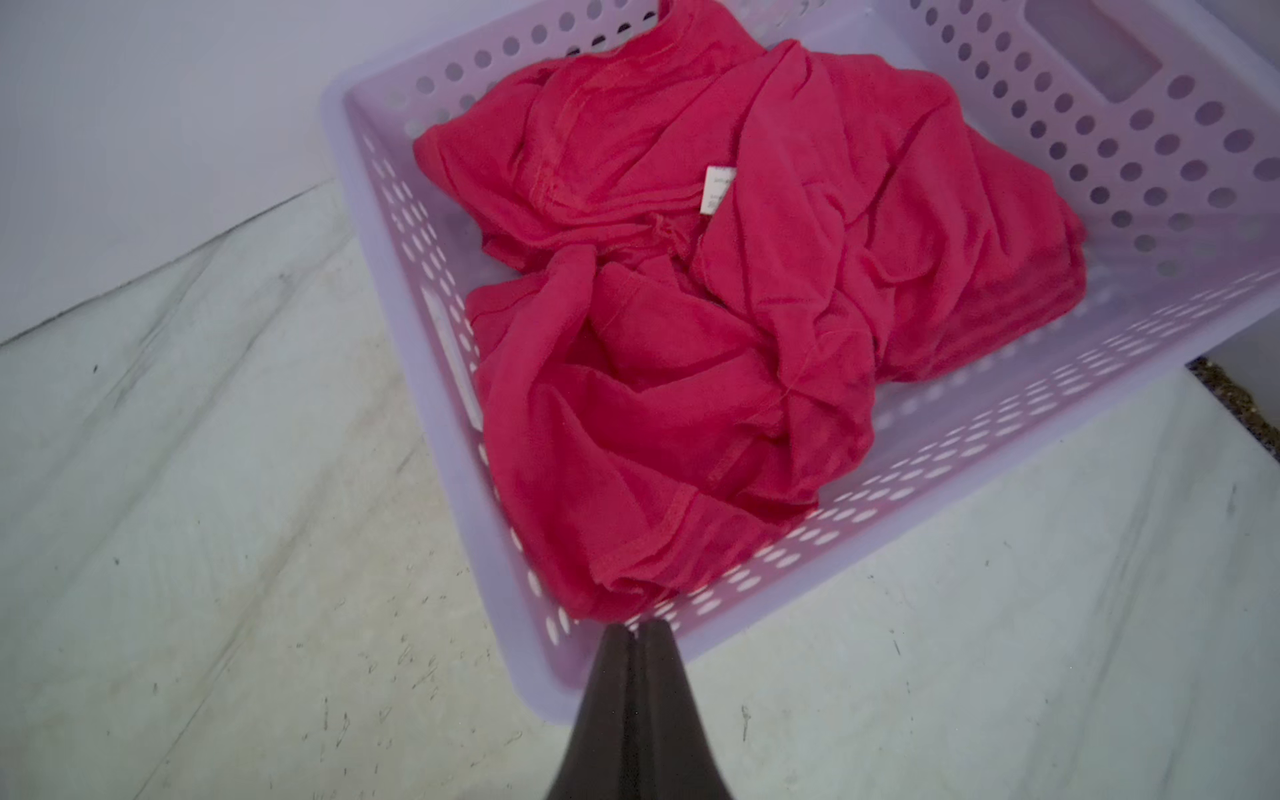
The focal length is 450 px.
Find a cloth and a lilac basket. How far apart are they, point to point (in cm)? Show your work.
Cloth: at (691, 345), depth ≈ 20.4 cm
Lilac basket: at (1127, 95), depth ≈ 20.3 cm
Offset across the image ≈ 22.5 cm
Depth offset = 20.4 - 20.3 = 0.1 cm
Straight-line distance = √(offset across the image² + depth offset²) = √(22.5² + 0.1²) = 22.5 cm
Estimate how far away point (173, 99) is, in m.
0.217
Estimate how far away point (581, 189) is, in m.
0.230
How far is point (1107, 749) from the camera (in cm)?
18.4
